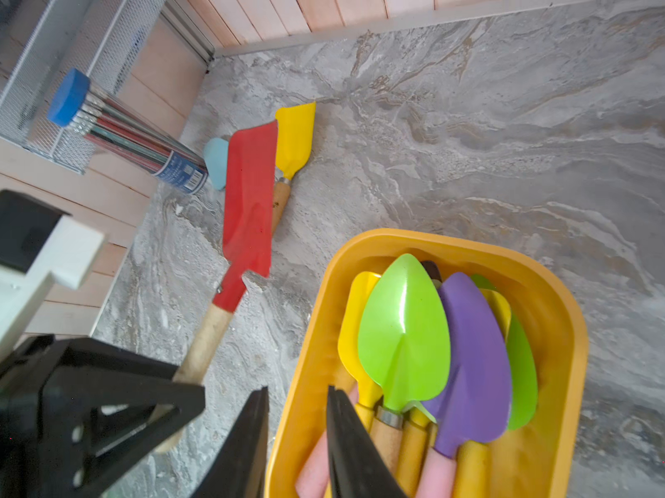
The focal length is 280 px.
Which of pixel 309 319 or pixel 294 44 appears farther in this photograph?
pixel 294 44

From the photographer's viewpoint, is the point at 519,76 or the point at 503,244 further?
the point at 519,76

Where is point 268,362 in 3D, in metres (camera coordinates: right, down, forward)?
(-0.075, 0.122, 0.316)

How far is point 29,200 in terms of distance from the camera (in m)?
0.11

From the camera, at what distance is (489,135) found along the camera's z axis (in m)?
0.28

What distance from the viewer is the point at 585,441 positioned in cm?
20.8

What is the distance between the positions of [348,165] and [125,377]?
29.2 cm

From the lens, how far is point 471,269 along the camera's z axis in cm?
23.0

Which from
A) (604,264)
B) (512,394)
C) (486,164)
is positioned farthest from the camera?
(486,164)

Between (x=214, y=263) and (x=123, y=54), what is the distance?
1.154ft

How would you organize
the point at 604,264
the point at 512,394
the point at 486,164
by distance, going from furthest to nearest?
the point at 486,164
the point at 604,264
the point at 512,394

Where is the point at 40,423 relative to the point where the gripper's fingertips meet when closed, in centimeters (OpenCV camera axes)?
(-10.4, 1.5, 0.3)

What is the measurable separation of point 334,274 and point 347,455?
180 mm

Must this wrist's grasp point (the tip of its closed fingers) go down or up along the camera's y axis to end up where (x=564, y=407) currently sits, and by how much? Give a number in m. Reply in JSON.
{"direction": "down", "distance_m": 0.029}

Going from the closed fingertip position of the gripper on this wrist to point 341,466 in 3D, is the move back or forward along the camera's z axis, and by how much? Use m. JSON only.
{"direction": "back", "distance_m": 0.028}

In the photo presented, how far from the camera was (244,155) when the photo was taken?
189mm

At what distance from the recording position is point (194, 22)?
20.46 inches

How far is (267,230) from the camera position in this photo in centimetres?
17.8

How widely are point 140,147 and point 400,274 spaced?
0.38 metres

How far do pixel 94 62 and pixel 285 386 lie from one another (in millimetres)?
506

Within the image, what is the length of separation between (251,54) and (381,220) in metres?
0.41

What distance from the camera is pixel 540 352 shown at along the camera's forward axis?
0.678 ft

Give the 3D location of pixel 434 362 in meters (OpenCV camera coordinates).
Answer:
(0.070, 0.074, 0.207)

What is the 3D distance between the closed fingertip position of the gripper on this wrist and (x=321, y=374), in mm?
161

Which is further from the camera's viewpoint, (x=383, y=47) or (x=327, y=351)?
(x=383, y=47)

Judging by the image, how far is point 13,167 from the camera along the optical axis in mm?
398

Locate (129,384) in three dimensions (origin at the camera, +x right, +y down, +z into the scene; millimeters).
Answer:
(-96, 60, 121)
